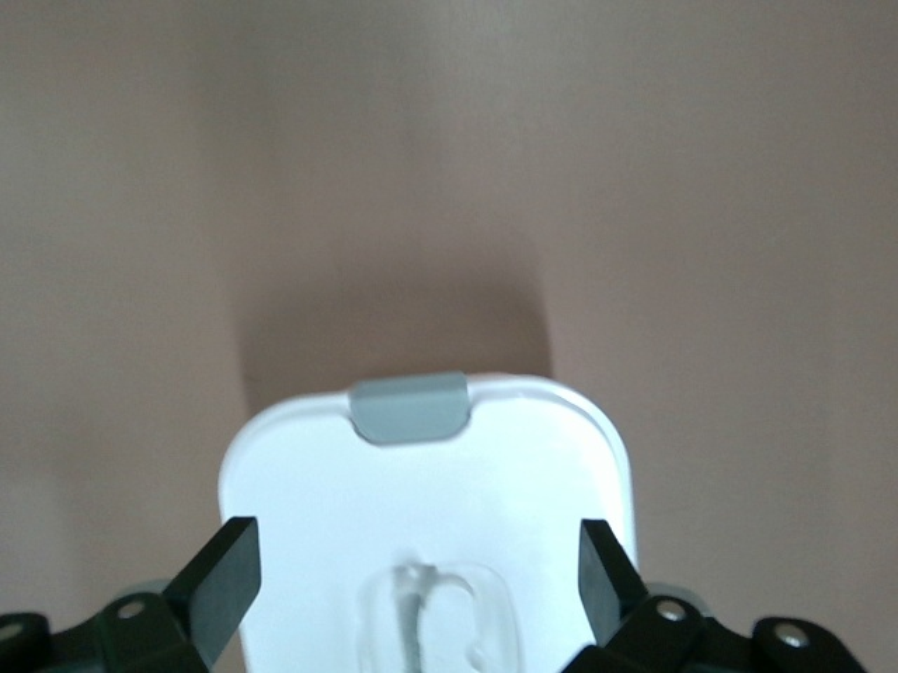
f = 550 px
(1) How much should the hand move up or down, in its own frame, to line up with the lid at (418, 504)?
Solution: down: 4.2 centimetres
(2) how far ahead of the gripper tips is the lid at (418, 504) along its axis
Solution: 14.1 centimetres
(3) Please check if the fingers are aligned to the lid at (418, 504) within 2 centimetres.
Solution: no
